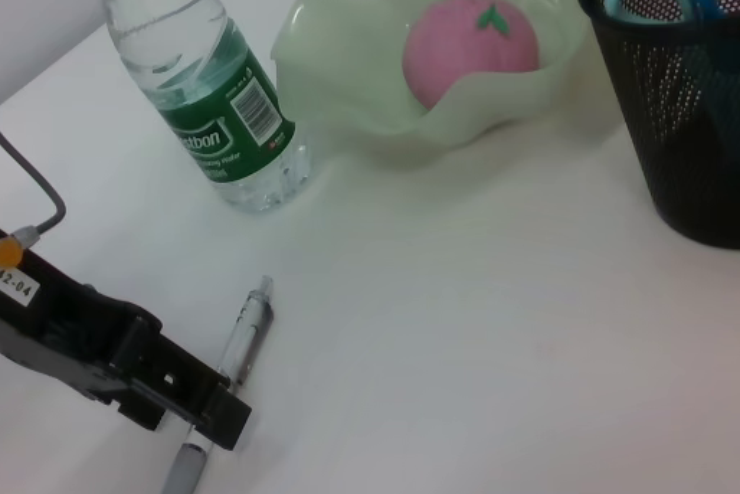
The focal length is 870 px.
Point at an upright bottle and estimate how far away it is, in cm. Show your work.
Location: (190, 79)
Edges: (140, 87), (234, 21)
Apparent size = √((234 − 140)² + (87 − 21)²) = 115 px
Real size ≈ 5.8 cm
Depth = focal length × real size ÷ apparent size = 870 × 5.8 ÷ 115 = 43.9 cm
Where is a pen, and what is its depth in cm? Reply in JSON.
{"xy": [182, 481], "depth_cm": 35.8}
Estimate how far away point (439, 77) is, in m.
0.42
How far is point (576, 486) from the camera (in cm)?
28.5
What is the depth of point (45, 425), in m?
0.44
